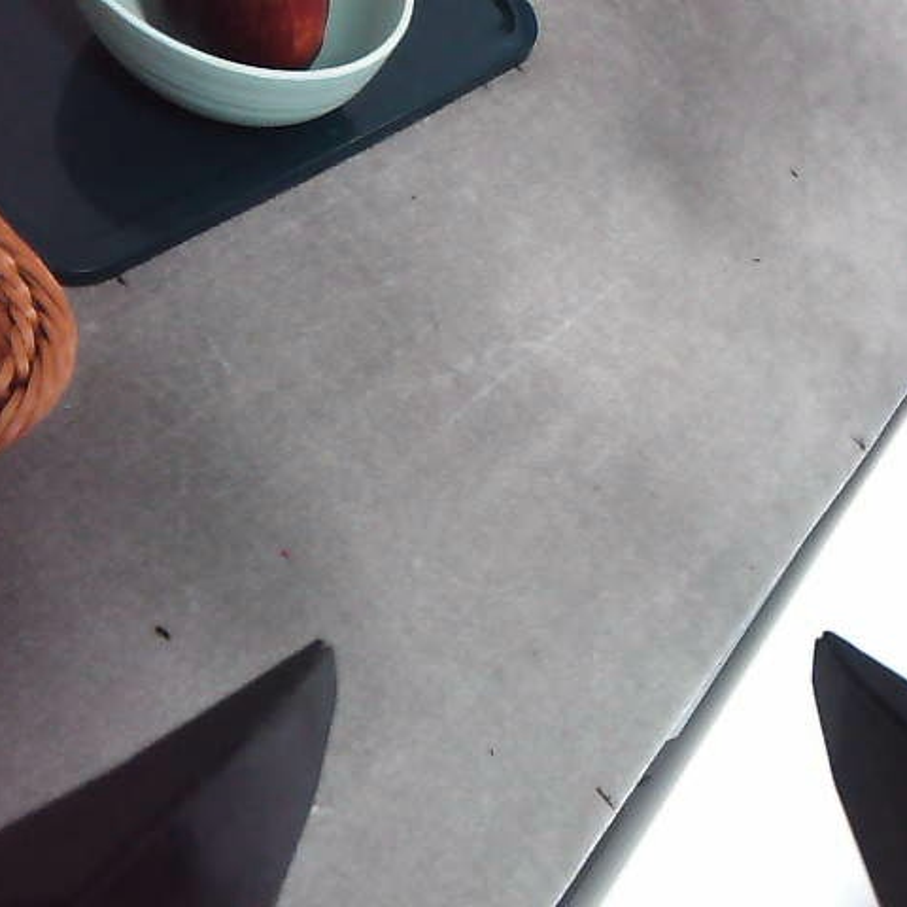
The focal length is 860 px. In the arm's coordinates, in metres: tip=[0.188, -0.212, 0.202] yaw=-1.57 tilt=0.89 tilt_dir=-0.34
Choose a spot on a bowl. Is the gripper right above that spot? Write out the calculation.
Bowl: pixel (205, 84)
Going straight down, the gripper lands at: (360, 788)
Gap right in the picture ≈ -0.085 m
Gap up in the picture ≈ 0.212 m
Picture right, in the arm's axes = (cos(yaw), sin(yaw)) = (cos(-1.57), sin(-1.57)) = (0.001, -1.000)
Picture up, in the arm's axes = (-sin(yaw), cos(yaw)) = (1.000, 0.001)
Move = gap right * picture right + gap up * picture up = -0.085 * (0.001, -1.000) + 0.212 * (1.000, 0.001) = (0.212, 0.085) m
Target = tip + move = (0.188, -0.212) + (0.212, 0.085) = (0.400, -0.127) m
Length of the move = sqrt(0.212^2 + 0.085^2) = 0.228 m
Lined up (within 0.02 m)? 0.228 >= 0.02, so no
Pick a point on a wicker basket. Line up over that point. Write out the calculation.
Wicker basket: pixel (16, 312)
Going straight down, the gripper lands at: (360, 788)
Gap right in the picture ≈ -0.111 m
Gap up in the picture ≈ 0.103 m
Picture right, in the arm's axes = (cos(yaw), sin(yaw)) = (cos(-1.57), sin(-1.57)) = (0.001, -1.000)
Picture up, in the arm's axes = (-sin(yaw), cos(yaw)) = (1.000, 0.001)
Move = gap right * picture right + gap up * picture up = -0.111 * (0.001, -1.000) + 0.103 * (1.000, 0.001) = (0.103, 0.111) m
Target = tip + move = (0.188, -0.212) + (0.103, 0.111) = (0.291, -0.101) m
Length of the move = sqrt(0.103^2 + 0.111^2) = 0.151 m
Lined up already (within 0.02 m)? 0.151 >= 0.02, so no
